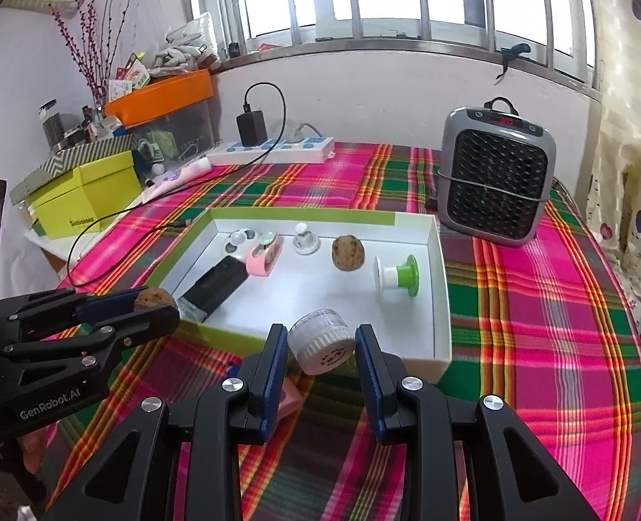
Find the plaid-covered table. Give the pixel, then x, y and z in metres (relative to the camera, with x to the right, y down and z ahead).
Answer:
[543, 303], at (0.203, 0.038, 0.185)

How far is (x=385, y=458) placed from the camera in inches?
4.91

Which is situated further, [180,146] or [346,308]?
[180,146]

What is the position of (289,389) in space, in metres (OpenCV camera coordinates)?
(-0.018, 0.076, 0.148)

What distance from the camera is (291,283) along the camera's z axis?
238 mm

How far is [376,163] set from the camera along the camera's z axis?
42.2 cm

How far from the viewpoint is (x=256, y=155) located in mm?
464

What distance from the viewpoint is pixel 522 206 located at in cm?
20.2

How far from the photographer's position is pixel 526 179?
0.19 m

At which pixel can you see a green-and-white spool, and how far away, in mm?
(398, 274), 200 mm

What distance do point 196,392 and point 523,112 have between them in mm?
678

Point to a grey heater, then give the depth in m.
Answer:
(496,183), 0.208 m

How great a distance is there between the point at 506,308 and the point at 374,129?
476mm

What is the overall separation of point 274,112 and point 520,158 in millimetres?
557

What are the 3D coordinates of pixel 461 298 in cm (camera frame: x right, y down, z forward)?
(11.7, 3.1, 20.5)

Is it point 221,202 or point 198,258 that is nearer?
point 198,258

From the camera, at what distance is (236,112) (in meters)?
0.60

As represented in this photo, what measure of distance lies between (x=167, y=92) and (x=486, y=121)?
56.8 cm

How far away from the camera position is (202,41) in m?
0.43

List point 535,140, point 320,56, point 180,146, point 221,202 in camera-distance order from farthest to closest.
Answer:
point 180,146
point 320,56
point 221,202
point 535,140

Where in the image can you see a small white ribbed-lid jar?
(323,348)
